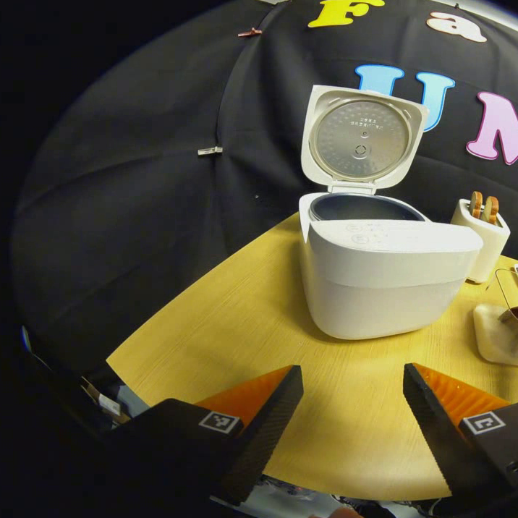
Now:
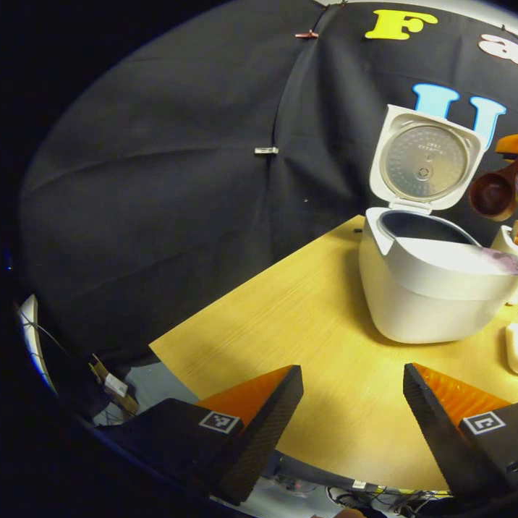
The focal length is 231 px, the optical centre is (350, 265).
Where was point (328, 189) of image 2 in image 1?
[277, 181]
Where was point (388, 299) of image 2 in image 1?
[322, 294]
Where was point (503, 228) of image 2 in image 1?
[461, 201]
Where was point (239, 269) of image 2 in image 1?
[198, 275]
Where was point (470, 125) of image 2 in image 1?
[417, 100]
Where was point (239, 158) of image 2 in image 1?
[183, 162]
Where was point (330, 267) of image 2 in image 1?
[274, 262]
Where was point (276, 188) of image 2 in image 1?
[223, 187]
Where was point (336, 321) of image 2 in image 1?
[275, 322]
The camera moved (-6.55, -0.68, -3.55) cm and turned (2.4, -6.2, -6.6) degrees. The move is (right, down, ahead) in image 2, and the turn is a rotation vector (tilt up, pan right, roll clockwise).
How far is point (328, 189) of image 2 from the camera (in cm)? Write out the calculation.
Same point in image 1: (277, 181)
Lens distortion: too large to triangulate
Estimated depth ≈ 83.3 cm
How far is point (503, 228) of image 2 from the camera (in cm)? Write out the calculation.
Same point in image 1: (461, 201)
Lens distortion: too large to triangulate
Estimated depth ≈ 54.2 cm
